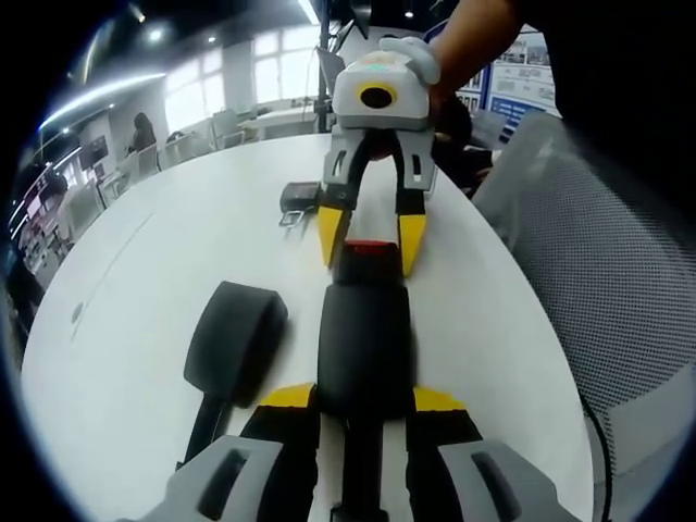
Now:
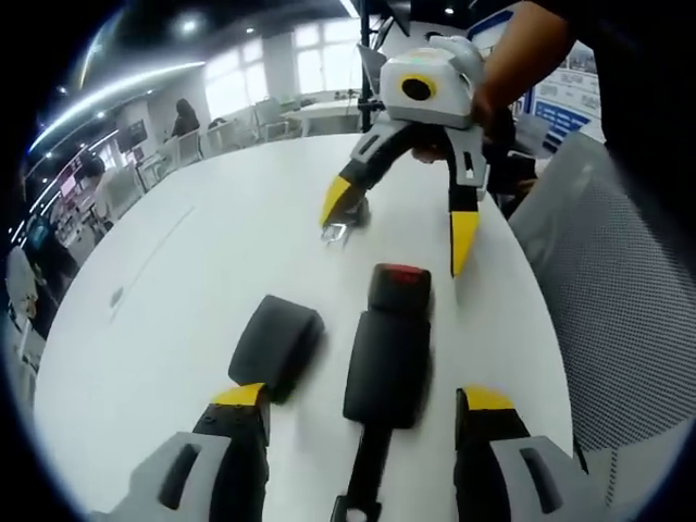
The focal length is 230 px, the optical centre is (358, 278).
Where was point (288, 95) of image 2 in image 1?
[245, 105]
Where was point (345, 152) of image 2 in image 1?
[301, 154]
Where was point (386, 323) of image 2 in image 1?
[357, 295]
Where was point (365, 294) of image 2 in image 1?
[329, 270]
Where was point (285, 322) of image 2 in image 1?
[243, 306]
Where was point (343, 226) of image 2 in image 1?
[301, 213]
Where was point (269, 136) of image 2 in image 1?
[225, 147]
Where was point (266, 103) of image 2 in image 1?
[223, 114]
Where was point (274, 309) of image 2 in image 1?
[230, 294]
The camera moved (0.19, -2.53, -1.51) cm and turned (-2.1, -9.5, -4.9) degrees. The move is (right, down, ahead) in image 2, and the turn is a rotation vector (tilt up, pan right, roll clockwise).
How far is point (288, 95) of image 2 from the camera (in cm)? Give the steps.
Match in image 1: (245, 105)
Lens distortion: too large to triangulate
Estimated depth ≈ 294.6 cm
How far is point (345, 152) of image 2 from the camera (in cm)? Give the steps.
Match in image 1: (301, 154)
Lens distortion: too large to triangulate
Estimated depth ≈ 49.5 cm
